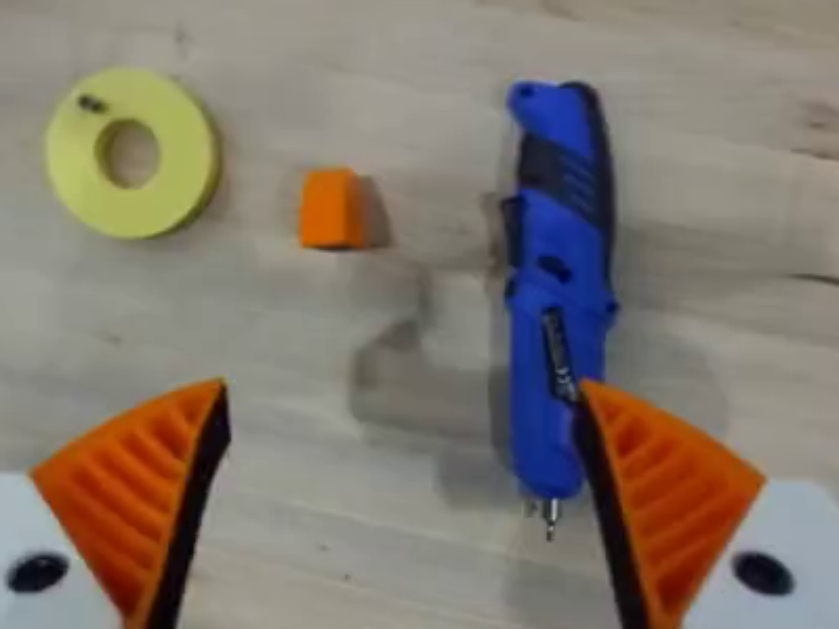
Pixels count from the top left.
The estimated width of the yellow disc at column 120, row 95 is 0.087 m.
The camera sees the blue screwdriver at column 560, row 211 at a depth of 0.369 m.
